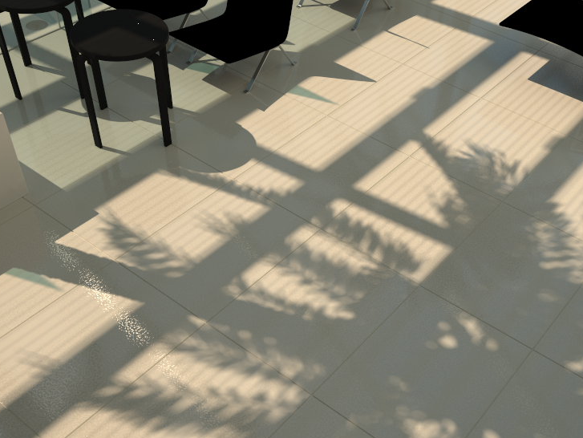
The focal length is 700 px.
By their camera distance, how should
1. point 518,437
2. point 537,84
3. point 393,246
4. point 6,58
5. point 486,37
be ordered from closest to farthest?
point 518,437, point 393,246, point 6,58, point 537,84, point 486,37

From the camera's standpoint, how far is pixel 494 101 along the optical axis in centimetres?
621

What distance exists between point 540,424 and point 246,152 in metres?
3.00

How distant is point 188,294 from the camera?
4405 mm

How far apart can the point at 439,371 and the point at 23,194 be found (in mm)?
3123

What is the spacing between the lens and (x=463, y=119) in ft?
19.6

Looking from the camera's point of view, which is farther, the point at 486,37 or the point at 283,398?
the point at 486,37

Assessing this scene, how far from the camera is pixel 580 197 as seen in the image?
5.25m

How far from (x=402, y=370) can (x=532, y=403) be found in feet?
2.49

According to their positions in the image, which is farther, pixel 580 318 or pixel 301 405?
pixel 580 318

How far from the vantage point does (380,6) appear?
7.46m

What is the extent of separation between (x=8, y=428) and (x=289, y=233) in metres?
2.16

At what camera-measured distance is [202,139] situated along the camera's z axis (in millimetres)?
5652

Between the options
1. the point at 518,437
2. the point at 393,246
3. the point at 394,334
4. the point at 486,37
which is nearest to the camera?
the point at 518,437

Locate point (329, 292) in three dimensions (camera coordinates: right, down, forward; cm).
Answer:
(24, 47, 445)

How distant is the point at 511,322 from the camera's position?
4.29 meters

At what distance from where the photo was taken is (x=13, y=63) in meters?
6.39

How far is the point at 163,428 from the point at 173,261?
1.28 m

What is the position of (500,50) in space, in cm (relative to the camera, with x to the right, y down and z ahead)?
(199, -158, 688)

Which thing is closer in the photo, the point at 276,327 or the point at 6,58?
the point at 276,327

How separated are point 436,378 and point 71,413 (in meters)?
2.05

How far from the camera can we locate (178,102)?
19.8 feet

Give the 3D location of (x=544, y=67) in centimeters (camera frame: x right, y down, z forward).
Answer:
(236, -139, 668)
